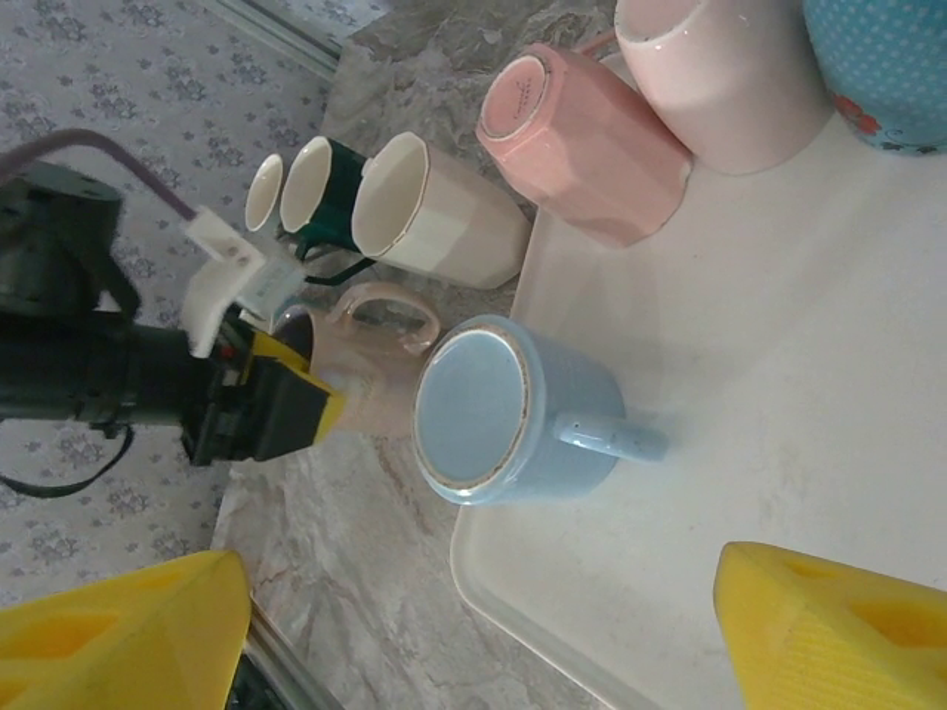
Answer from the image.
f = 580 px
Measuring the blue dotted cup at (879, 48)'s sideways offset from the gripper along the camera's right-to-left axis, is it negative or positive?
Negative.
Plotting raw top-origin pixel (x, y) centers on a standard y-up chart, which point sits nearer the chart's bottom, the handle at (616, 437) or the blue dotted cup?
The blue dotted cup.
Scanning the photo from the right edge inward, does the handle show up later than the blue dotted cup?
Yes.
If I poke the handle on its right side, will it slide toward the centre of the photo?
Yes.
